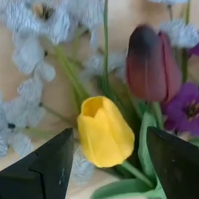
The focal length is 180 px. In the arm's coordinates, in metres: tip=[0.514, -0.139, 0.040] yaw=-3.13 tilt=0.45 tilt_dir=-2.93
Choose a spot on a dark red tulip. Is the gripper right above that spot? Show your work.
Dark red tulip: pixel (149, 63)
Where the gripper would land: (109, 132)
Gap right in the image ≈ 0.020 m
Gap up in the image ≈ 0.041 m
Image right, in the arm's axes = (cos(yaw), sin(yaw)) = (cos(-3.13), sin(-3.13)) = (-1.000, -0.012)
Image up, in the arm's axes = (-sin(yaw), cos(yaw)) = (0.012, -1.000)
Move = gap right * image right + gap up * image up = 0.020 * (-1.000, -0.012) + 0.041 * (0.012, -1.000) = (-0.020, -0.041) m
Target = tip + move = (0.514, -0.139) + (-0.020, -0.041) = (0.494, -0.180) m
Length of the move = sqrt((-0.020)^2 + (-0.041)^2) = 0.046 m
Lined up (within 0.02 m)? 0.046 >= 0.02, so no
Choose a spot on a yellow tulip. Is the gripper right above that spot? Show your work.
Yellow tulip: pixel (102, 130)
Where the gripper would land: (109, 132)
Gap right in the image ≈ -0.009 m
Gap up in the image ≈ 0.006 m
Image right, in the arm's axes = (cos(yaw), sin(yaw)) = (cos(-3.13), sin(-3.13)) = (-1.000, -0.012)
Image up, in the arm's axes = (-sin(yaw), cos(yaw)) = (0.012, -1.000)
Move = gap right * image right + gap up * image up = -0.009 * (-1.000, -0.012) + 0.006 * (0.012, -1.000) = (0.009, -0.006) m
Target = tip + move = (0.514, -0.139) + (0.009, -0.006) = (0.523, -0.145) m
Length of the move = sqrt(0.009^2 + (-0.006)^2) = 0.011 m
Lined up (within 0.02 m)? 0.011 < 0.02, so yes
